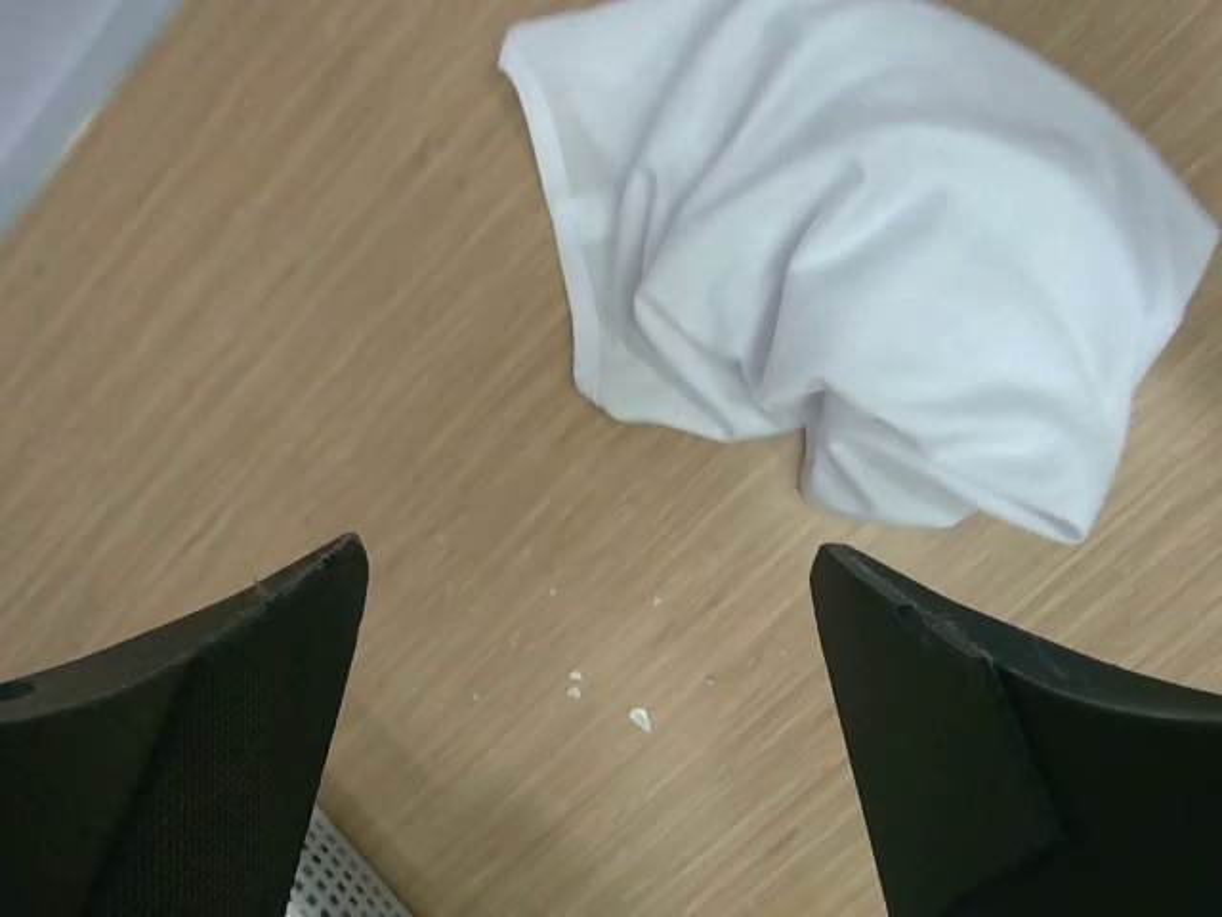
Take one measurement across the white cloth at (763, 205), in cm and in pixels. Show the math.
Physical span ≈ 33.0 cm
Edges: (521, 102), (1146, 369)
Span in the image = √((1146 − 521)² + (369 − 102)²) = 680 px
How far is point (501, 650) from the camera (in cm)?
43.7
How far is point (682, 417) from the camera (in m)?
0.398
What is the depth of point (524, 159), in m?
0.405
